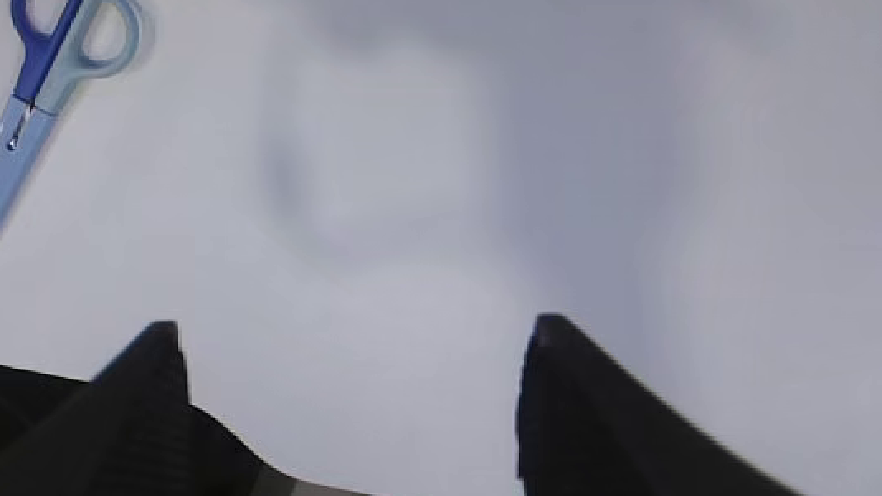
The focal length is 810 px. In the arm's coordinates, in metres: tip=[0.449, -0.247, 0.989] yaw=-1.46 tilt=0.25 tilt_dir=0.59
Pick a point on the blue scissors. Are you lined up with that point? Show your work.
Blue scissors: pixel (32, 103)
Where the gripper would land: (397, 133)
Gap right in the picture ≈ -0.142 m
Gap up in the picture ≈ 0.011 m
Picture right, in the arm's axes = (cos(yaw), sin(yaw)) = (cos(-1.46), sin(-1.46)) = (0.111, -0.994)
Picture up, in the arm's axes = (-sin(yaw), cos(yaw)) = (0.994, 0.111)
Move = gap right · picture right + gap up · picture up = -0.142 · (0.111, -0.994) + 0.011 · (0.994, 0.111) = (-0.005, 0.142) m
New position = tip + move = (0.449, -0.247) + (-0.005, 0.142) = (0.444, -0.105) m
Length of the move = √((-0.005)² + 0.142²) = 0.142 m
Lined up (within 0.02 m)? 0.142 ≥ 0.02, so no
